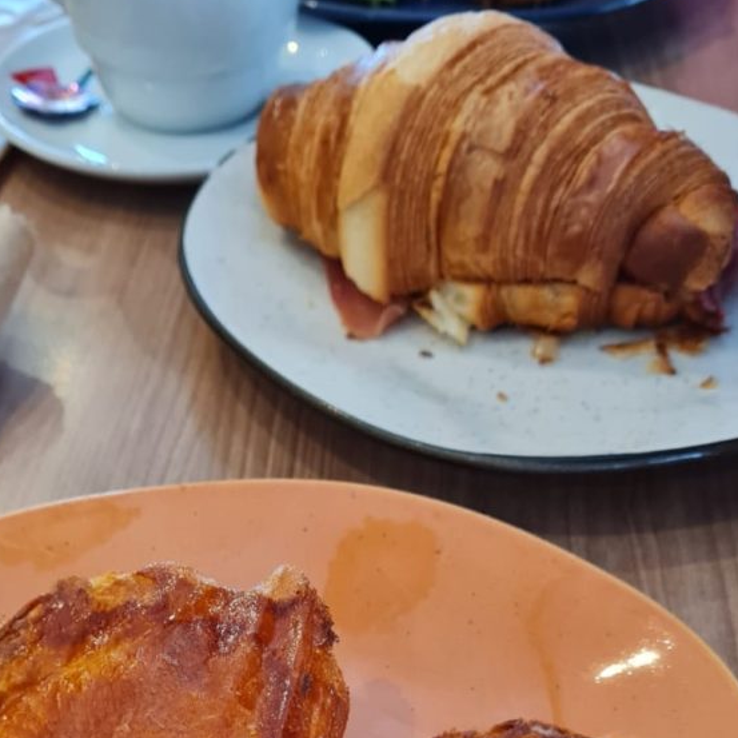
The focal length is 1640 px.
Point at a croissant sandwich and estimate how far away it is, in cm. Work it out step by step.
Position in the image: (495, 183)
Endpoints: (262, 122), (729, 244)
Size in pixels = √((729 − 262)² + (244 − 122)²) = 483 px
True size ≈ 14.5 cm
Depth = focal length × true size ÷ size in pixels = 1640 × 14.5 ÷ 483 = 49.2 cm
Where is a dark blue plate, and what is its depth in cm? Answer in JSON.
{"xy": [542, 14], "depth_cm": 61.0}
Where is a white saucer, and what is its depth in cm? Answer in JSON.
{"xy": [124, 138], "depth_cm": 59.3}
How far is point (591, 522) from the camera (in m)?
0.464
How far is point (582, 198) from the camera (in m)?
0.483
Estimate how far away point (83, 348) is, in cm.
53.1
